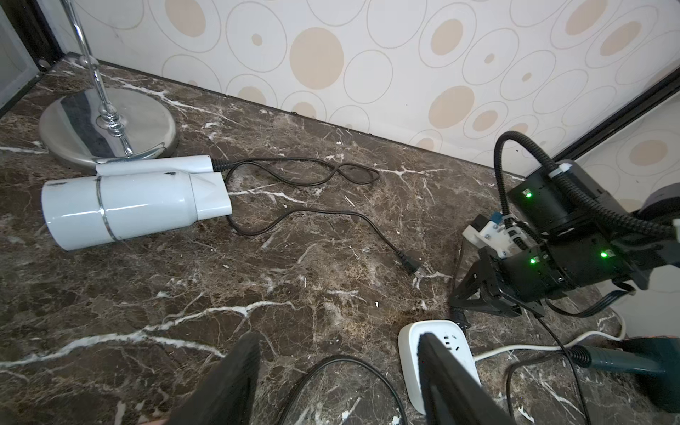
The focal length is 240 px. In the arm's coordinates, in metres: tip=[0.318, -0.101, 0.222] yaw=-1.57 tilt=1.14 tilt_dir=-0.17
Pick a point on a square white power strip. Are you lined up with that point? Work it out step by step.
Square white power strip: at (445, 329)
Where the gripper would land, going straight down: (269, 382)
Offset right in the image ≈ 0.226 m
Offset up in the image ≈ 0.058 m
Image right, in the arm's axes = (cos(yaw), sin(yaw)) = (cos(-1.57), sin(-1.57)) = (0.001, -1.000)
Image up, in the arm's axes = (-sin(yaw), cos(yaw)) = (1.000, 0.001)
Move = offset right × image right + offset up × image up = 0.226 × (0.001, -1.000) + 0.058 × (1.000, 0.001) = (0.058, -0.226) m
New position = tip + move = (0.318, -0.101) + (0.058, -0.226) = (0.376, -0.327) m
Length of the move = √(0.058² + (-0.226)²) = 0.233 m
Lined up (within 0.02 m)? 0.233 ≥ 0.02, so no
